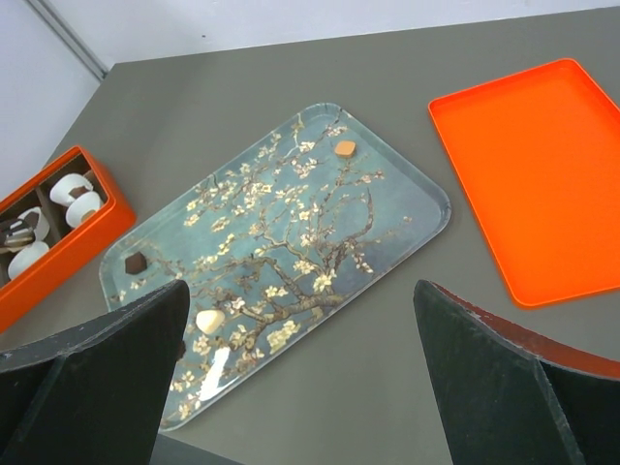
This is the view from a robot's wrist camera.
[request] How far away does the spot at (413, 354) sit from the point where this was shot, in centimetres? Tell me briefly.
[reply] Somewhere near 39.7 cm.
[request] The spot at (516, 304) — depth, in centimetres? Answer in a sentence.
[reply] The depth is 39.1 cm.
[request] Kindly provide the distance between the spot at (33, 385) and the spot at (369, 415). Answer in centimetres. Tell me briefly.
[reply] approx 36.9 cm
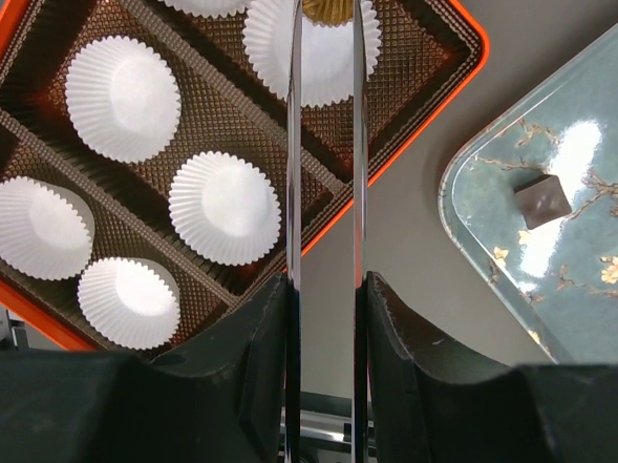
[request] How far away does the spot at (106, 244) sit from the point where this was shot, in centimetres? Tell me briefly.
[reply] Somewhere near 31.5 cm.
[request] The spot at (0, 292) — depth, in centimetres? Answer in a sentence.
[reply] The depth is 28.7 cm.
[request] Kindly provide the distance between the spot at (396, 33) and the spot at (285, 57). Answer in centimetres. Tell me briefly.
[reply] approx 6.6 cm
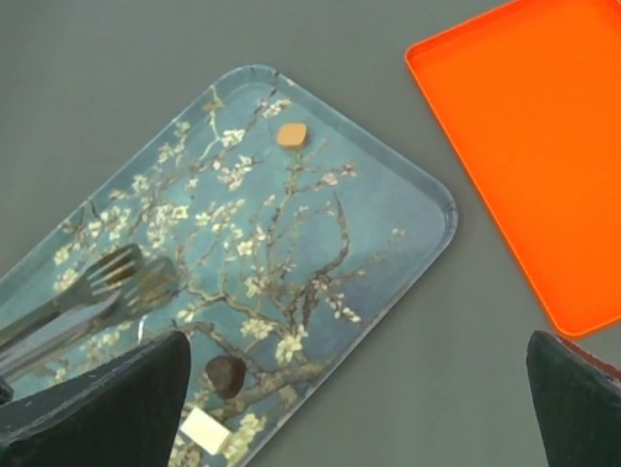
[request] How far away does the spot at (22, 47) sit from the point where this was shot, in centimetres? Tell me briefly.
[reply] Somewhere near 76.1 cm.
[request] The spot at (525, 333) — depth, in centimetres? Answer in a sentence.
[reply] The depth is 41.4 cm.
[request] Kindly provide the distance between the spot at (22, 47) and the spot at (77, 85). Answer in centimetres. Tell me briefly.
[reply] approx 12.7 cm
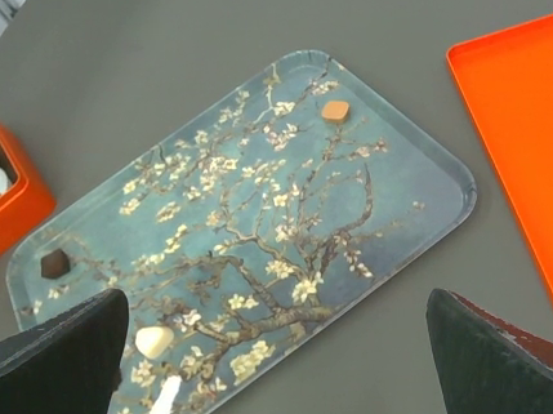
[request] How far away does the spot at (429, 132) sit from the point where this was shot, in centimetres? Tell me briefly.
[reply] Somewhere near 51.3 cm.
[request] The spot at (509, 388) — depth, in centimetres? Answer in a sentence.
[reply] The depth is 9.3 cm.
[request] Kindly provide the distance between the spot at (355, 62) and the spot at (276, 65). Answer in centimetres. Tell me briefly.
[reply] approx 9.4 cm
